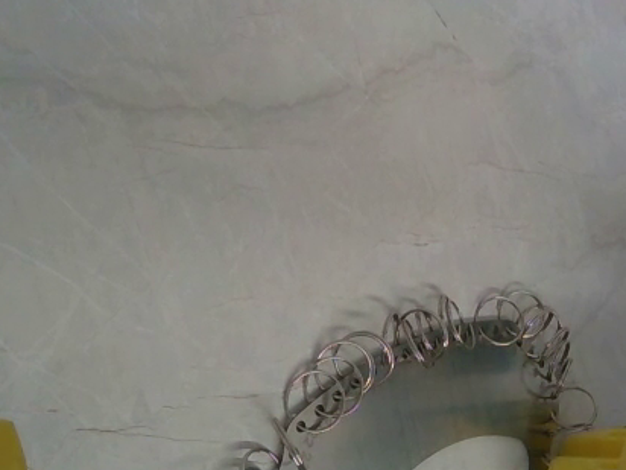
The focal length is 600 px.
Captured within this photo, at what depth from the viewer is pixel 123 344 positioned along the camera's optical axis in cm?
19.2

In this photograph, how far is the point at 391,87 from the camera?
0.884 ft

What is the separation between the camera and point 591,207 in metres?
0.344

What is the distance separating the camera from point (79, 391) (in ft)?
0.602

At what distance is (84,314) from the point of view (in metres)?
0.187

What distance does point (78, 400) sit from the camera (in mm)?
183

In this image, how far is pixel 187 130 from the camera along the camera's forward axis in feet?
0.699

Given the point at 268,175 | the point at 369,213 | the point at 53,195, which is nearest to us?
the point at 53,195

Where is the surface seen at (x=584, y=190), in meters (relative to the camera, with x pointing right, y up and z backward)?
(0.157, 0.026, -0.343)

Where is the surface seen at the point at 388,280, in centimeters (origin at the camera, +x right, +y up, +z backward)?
(3.2, -1.9, -25.5)

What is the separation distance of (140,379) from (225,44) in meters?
0.125

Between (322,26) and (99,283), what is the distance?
14.1cm

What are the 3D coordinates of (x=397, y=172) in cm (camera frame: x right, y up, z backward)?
(3.8, 2.8, -26.5)

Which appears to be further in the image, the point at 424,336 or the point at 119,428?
the point at 424,336

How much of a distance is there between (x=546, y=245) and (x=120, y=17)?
0.772 feet

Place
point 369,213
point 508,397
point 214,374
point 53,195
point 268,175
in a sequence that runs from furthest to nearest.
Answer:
point 508,397 → point 369,213 → point 268,175 → point 214,374 → point 53,195

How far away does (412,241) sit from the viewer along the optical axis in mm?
265

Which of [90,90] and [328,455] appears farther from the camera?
[328,455]

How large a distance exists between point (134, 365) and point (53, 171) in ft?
0.220

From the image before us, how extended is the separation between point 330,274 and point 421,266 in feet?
0.163

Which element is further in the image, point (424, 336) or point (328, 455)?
point (424, 336)

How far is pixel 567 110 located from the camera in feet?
1.129

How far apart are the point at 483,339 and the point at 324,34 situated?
6.20 inches
